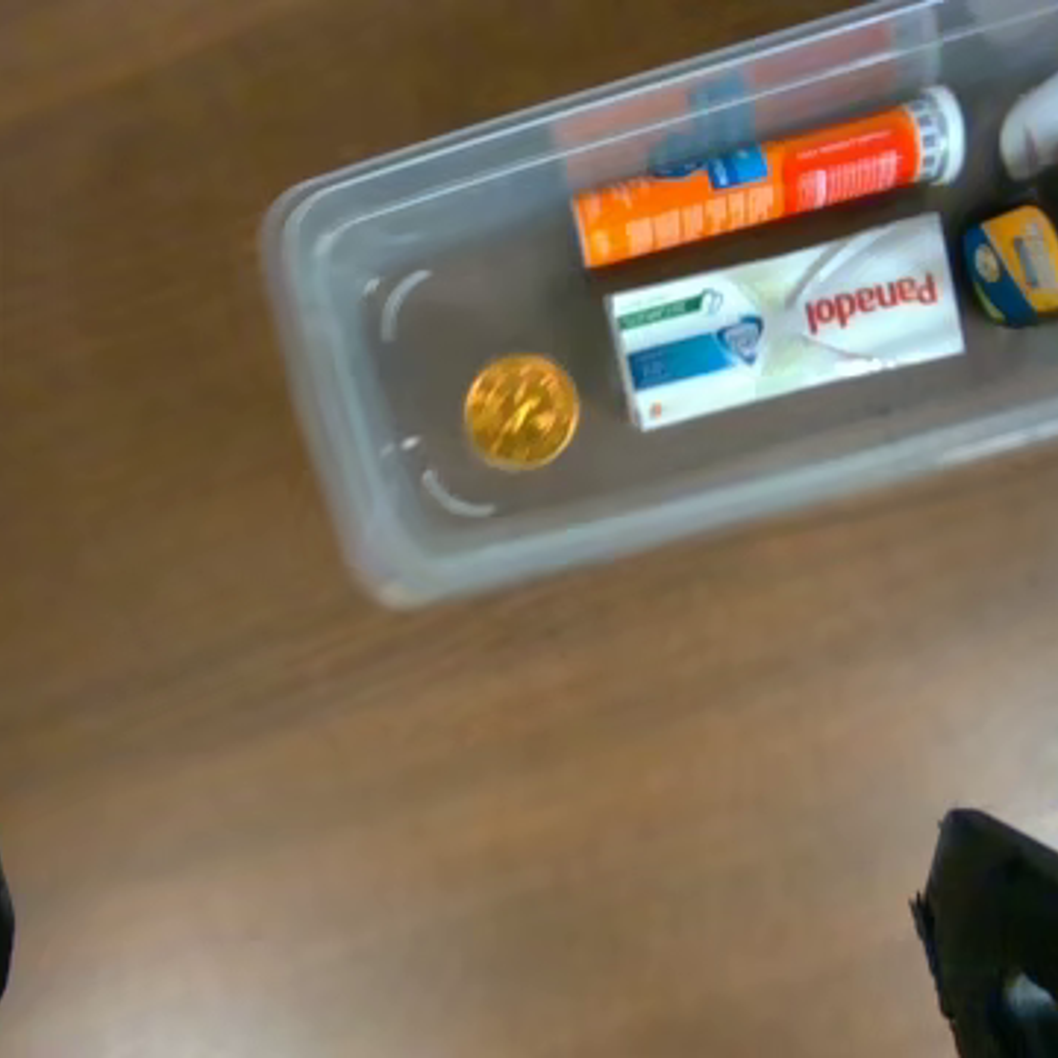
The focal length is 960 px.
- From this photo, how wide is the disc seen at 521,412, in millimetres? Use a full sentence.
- Measured across, the disc seen at 521,412 comes to 41 mm.
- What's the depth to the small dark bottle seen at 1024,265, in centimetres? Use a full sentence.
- Relative to the camera, the small dark bottle seen at 1024,265 sits at a depth of 32.1 cm.
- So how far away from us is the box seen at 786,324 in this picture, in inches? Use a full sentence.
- The box seen at 786,324 is at a depth of 13.6 in.
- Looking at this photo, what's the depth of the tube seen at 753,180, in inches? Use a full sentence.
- The distance from the camera to the tube seen at 753,180 is 13.5 in.
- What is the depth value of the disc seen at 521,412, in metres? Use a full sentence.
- From the viewpoint of this photo, the disc seen at 521,412 is 0.334 m away.
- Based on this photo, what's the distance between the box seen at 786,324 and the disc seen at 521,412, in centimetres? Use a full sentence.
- The direct distance between the box seen at 786,324 and the disc seen at 521,412 works out to 10.3 cm.
